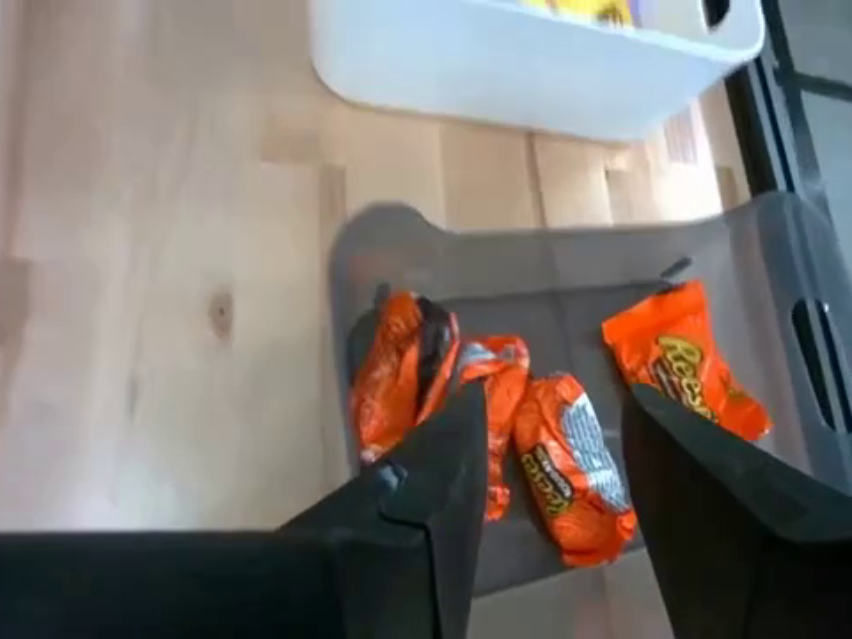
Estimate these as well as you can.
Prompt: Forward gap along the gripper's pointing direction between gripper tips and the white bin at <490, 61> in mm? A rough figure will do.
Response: 161 millimetres

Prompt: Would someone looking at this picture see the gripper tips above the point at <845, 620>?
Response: Yes

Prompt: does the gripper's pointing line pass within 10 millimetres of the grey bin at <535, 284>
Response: No

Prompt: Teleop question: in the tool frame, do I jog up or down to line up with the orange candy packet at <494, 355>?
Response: Down

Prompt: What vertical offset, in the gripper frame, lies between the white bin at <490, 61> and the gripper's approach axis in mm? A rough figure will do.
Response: Up: 70 millimetres

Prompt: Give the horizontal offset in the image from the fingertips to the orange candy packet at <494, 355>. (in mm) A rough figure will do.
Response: Left: 18 millimetres

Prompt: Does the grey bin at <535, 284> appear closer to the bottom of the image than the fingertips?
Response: No

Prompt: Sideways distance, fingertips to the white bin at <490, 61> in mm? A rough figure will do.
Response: Left: 20 millimetres

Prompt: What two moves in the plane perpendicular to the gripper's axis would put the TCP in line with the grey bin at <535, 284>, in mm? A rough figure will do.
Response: Left: 1 millimetre and down: 23 millimetres

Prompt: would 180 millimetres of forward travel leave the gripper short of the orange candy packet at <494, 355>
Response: No

